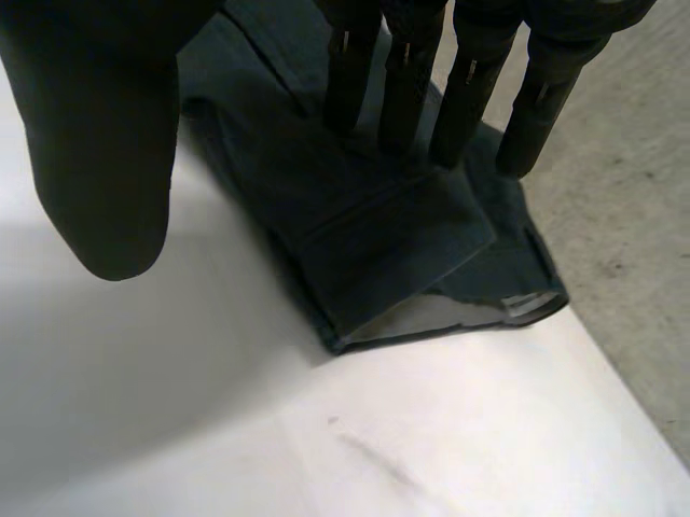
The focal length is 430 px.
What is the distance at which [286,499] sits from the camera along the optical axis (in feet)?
0.517

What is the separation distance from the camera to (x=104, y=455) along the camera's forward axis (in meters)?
0.129

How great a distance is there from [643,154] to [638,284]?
160 mm

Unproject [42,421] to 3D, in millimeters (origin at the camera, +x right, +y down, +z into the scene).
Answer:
(-88, 49, 125)

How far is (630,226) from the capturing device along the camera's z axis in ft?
1.720

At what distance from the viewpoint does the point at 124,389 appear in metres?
0.142

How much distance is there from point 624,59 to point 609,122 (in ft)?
0.250

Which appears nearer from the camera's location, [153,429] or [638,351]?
[153,429]

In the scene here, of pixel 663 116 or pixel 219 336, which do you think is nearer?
pixel 219 336

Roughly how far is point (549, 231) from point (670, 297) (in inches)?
6.19

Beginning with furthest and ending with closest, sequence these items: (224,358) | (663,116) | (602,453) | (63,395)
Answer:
(663,116) → (602,453) → (224,358) → (63,395)

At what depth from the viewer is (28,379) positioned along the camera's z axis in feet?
0.419

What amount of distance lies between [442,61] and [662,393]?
55.0 centimetres

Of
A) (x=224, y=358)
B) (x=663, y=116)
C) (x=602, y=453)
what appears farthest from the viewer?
(x=663, y=116)

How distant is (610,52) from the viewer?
53.3 centimetres

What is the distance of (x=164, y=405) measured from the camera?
0.148m

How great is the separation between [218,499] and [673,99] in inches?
24.42

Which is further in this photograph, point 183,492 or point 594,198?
point 594,198

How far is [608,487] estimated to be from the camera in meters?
0.337

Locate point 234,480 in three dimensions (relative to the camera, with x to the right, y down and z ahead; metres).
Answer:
(-0.038, 0.080, 0.149)

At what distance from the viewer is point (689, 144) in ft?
1.604

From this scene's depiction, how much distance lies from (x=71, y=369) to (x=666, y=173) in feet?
2.018

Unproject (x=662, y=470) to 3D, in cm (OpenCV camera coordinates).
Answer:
(33.6, 22.5, 44.0)
